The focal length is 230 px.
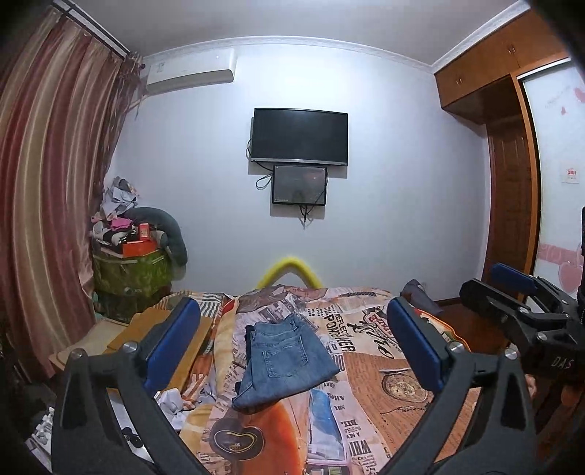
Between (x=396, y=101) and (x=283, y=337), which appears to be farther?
(x=396, y=101)

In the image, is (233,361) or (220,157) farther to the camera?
(220,157)

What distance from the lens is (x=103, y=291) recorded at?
124.9cm

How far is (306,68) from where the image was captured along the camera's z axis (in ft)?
5.111

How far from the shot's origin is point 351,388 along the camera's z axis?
42.3cm

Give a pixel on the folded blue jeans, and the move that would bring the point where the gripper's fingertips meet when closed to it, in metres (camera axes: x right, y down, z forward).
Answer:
[285,362], offset (-0.018, 0.286, 0.378)

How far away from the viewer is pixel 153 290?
1354mm

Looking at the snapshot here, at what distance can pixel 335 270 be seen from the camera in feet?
5.974

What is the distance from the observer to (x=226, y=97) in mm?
1568

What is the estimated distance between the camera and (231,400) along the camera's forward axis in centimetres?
43.5

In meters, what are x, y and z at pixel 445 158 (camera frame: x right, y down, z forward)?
(1.492, -0.764, 1.740)

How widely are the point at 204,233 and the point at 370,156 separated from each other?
1500 mm

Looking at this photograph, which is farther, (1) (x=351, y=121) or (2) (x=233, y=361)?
(1) (x=351, y=121)

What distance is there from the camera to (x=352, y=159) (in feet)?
5.575

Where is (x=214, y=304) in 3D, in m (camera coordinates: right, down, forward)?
(-0.398, 0.346, 1.059)

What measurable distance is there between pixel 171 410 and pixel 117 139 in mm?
2170

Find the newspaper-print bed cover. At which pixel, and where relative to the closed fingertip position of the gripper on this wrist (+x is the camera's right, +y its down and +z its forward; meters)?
[384,387], offset (0.226, 0.341, 0.298)

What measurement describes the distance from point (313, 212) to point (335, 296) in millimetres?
895

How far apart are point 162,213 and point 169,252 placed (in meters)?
0.311
